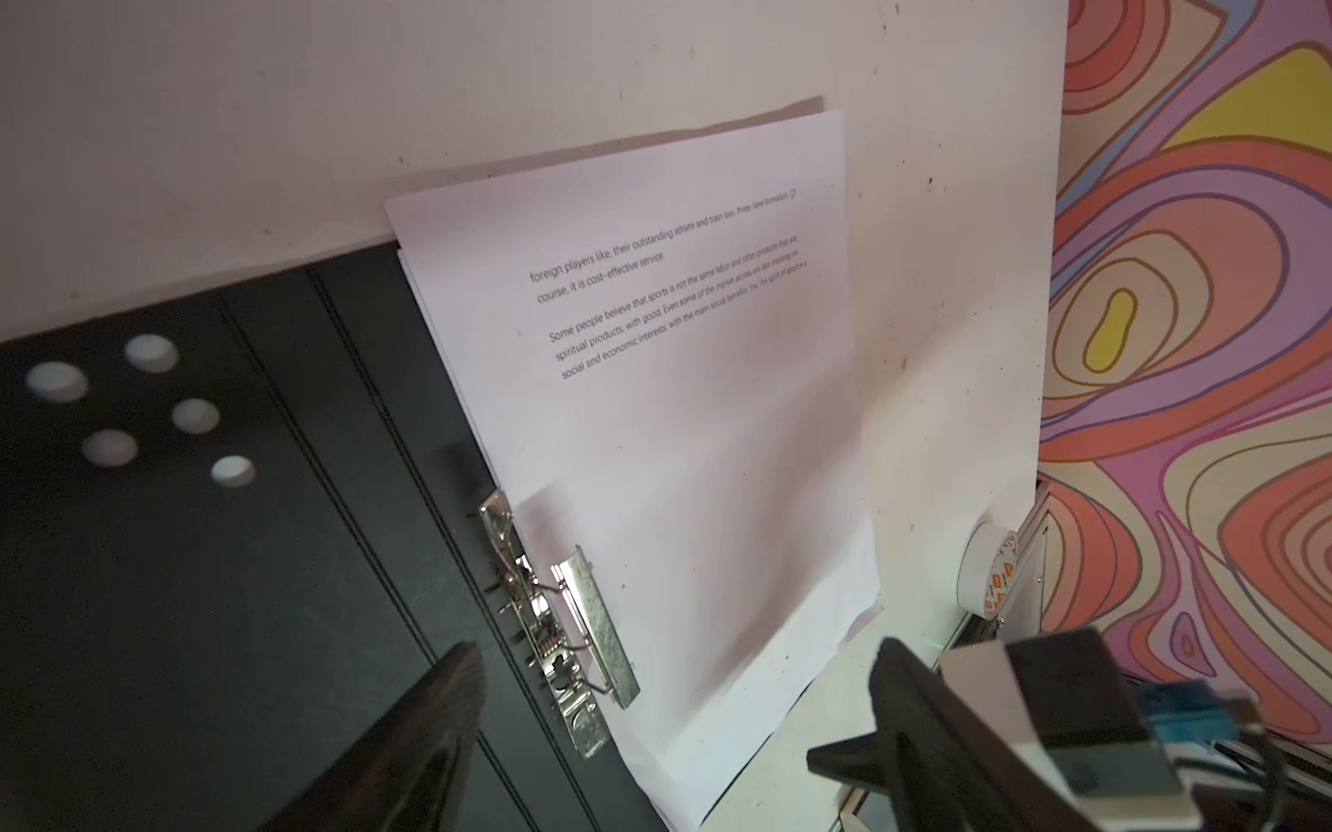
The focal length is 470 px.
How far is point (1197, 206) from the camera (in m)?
0.443
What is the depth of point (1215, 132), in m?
0.418
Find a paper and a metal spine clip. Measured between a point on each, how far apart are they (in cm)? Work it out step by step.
Paper: pixel (631, 287), depth ~ 17.8 cm
Metal spine clip: pixel (548, 639), depth ~ 17.5 cm
Offset across the image ~ 12.9 cm
Depth offset = 17.8 - 17.5 = 0.3 cm
Distance = sqrt(offset across the image**2 + depth offset**2) = sqrt(12.9**2 + 0.3**2) = 12.9 cm
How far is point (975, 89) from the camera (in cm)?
32.9
